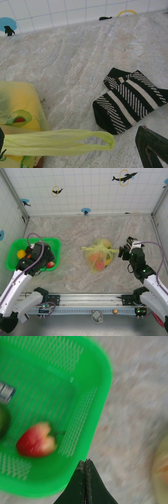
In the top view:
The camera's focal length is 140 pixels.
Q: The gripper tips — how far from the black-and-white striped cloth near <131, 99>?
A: 0.205 metres.
